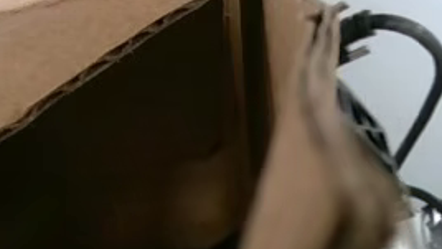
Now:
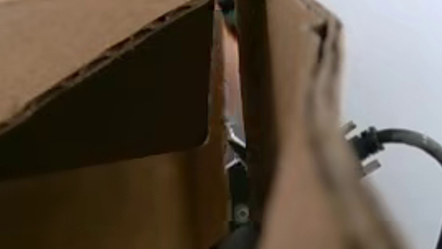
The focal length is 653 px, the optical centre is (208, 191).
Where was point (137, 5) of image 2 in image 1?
on the gripper
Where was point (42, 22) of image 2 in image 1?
on the gripper
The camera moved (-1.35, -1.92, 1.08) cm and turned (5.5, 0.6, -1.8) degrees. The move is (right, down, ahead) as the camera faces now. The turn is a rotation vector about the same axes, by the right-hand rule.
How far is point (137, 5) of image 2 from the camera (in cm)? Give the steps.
Match in image 1: it moves with the camera, so can't triangulate
Depth ≈ 6.0 cm
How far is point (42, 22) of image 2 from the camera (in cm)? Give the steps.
Match in image 1: it moves with the camera, so can't triangulate
Depth ≈ 5.9 cm
